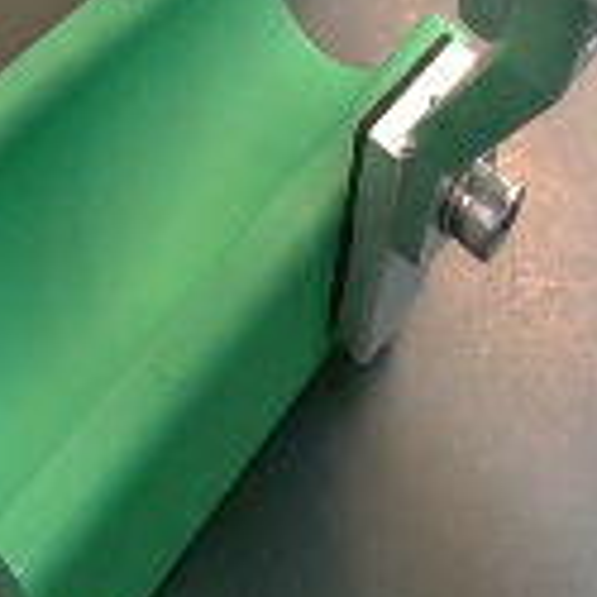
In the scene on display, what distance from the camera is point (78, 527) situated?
0.331ft

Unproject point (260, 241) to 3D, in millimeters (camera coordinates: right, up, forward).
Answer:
(-7, 7, 123)

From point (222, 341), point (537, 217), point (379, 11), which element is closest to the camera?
point (222, 341)

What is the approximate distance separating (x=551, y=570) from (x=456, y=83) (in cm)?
6.2

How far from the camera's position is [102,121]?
148 mm

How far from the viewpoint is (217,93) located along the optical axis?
0.161 metres

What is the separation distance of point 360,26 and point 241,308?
0.301 ft

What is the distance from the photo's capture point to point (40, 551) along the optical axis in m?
0.098

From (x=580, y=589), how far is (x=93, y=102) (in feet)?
0.365

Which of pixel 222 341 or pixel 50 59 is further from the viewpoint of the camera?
pixel 50 59

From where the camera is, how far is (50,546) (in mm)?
98

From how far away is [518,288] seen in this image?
156 millimetres

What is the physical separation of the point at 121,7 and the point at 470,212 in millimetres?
77

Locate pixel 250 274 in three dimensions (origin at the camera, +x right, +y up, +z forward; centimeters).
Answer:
(-0.8, 0.3, 12.1)

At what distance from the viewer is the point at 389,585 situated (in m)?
0.125

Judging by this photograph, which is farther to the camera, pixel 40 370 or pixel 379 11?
pixel 379 11

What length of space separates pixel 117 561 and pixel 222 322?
0.032 m

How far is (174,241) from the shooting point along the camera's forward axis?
0.144m

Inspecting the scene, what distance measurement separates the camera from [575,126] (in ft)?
0.588

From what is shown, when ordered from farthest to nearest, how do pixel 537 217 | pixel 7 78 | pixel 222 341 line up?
1. pixel 537 217
2. pixel 7 78
3. pixel 222 341

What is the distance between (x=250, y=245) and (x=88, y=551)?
45mm

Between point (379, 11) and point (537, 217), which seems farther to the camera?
point (379, 11)

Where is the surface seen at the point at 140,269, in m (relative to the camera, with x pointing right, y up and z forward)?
(-0.030, 0.004, 0.140)
